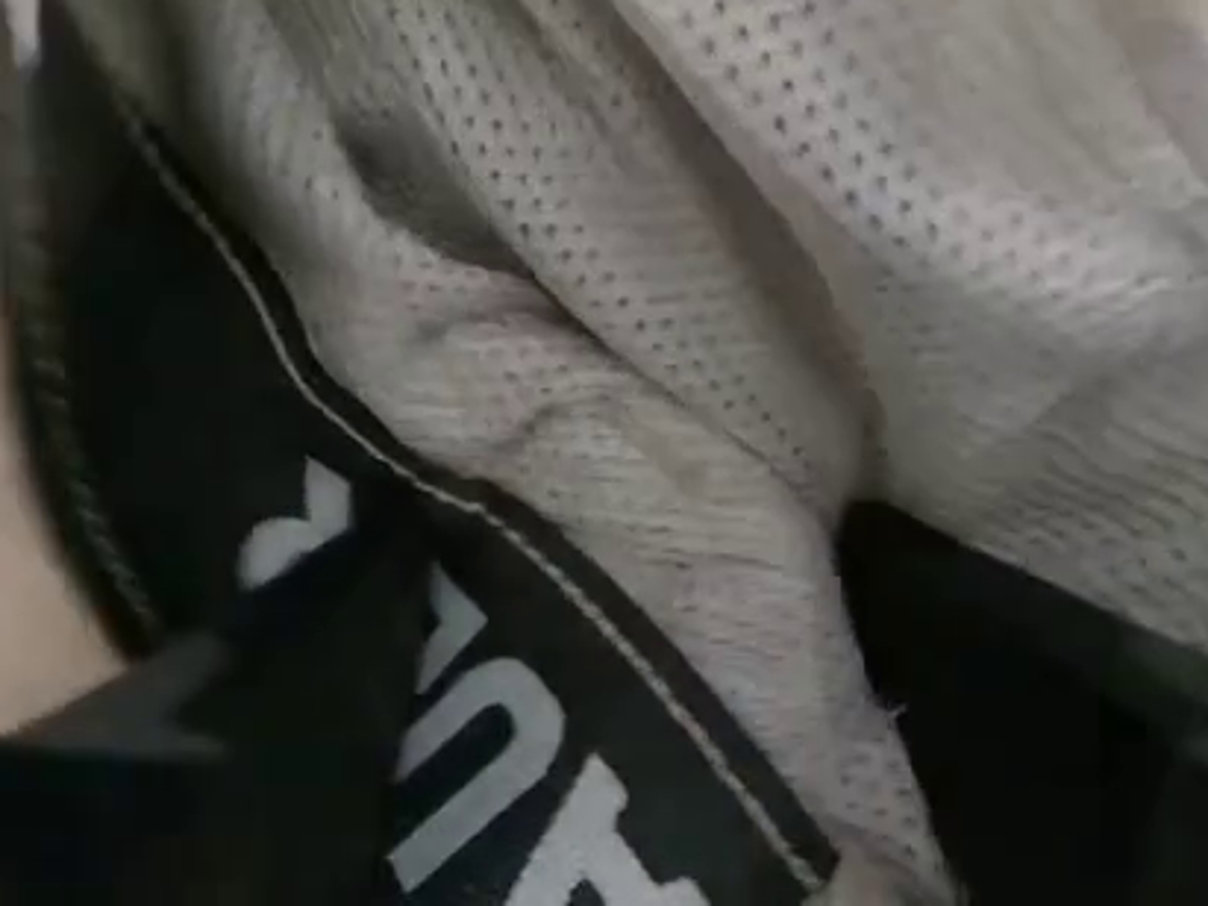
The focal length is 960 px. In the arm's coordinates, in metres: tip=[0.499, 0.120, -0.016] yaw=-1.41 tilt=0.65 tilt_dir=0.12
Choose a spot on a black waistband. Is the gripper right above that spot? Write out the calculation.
Black waistband: pixel (474, 728)
Spot straight below the gripper: (637, 543)
Error right in the image ≈ -0.018 m
Error up in the image ≈ -0.020 m
Image right, in the arm's axes = (cos(yaw), sin(yaw)) = (cos(-1.41), sin(-1.41)) = (0.160, -0.987)
Image up, in the arm's axes = (-sin(yaw), cos(yaw)) = (0.987, 0.160)
Move = error right × image right + error up × image up = -0.018 × (0.160, -0.987) + (-0.020) × (0.987, 0.160) = (-0.023, 0.015) m
Goal = tip + move = (0.499, 0.120) + (-0.023, 0.015) = (0.476, 0.135) m
Distance to move = √((-0.023)² + 0.015²) = 0.027 m
Lined up (within 0.02 m)? 0.027 ≥ 0.02, so no
